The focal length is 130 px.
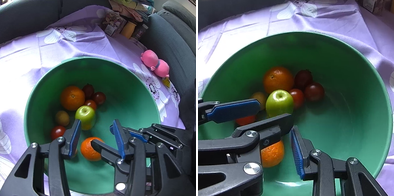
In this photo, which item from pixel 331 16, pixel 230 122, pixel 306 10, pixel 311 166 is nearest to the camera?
pixel 311 166

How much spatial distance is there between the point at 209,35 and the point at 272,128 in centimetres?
44.5

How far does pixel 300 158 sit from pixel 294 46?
13.5 centimetres

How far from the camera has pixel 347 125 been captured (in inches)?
5.85

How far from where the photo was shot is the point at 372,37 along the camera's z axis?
0.700ft

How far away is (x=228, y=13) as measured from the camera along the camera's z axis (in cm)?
36.8

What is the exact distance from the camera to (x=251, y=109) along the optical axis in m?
0.125

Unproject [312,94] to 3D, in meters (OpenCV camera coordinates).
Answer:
(0.022, -0.004, 0.166)

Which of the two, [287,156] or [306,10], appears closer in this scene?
[287,156]

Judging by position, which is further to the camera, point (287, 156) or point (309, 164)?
point (287, 156)

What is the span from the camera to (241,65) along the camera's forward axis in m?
0.156

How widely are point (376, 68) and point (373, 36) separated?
0.124 metres

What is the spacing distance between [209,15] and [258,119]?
0.519m

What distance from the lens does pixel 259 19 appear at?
307mm

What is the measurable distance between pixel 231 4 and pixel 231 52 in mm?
281

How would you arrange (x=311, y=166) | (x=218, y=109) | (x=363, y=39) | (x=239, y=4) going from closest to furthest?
(x=311, y=166), (x=218, y=109), (x=363, y=39), (x=239, y=4)

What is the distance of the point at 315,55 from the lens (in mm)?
158

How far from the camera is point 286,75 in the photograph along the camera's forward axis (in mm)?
165

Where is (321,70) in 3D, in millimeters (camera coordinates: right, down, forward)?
(36, -37, 169)

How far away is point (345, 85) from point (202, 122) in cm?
16.3

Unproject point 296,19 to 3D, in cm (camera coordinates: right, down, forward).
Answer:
(1.0, -18.4, 25.7)

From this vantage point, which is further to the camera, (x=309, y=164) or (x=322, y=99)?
(x=322, y=99)

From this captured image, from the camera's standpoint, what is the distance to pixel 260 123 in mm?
78
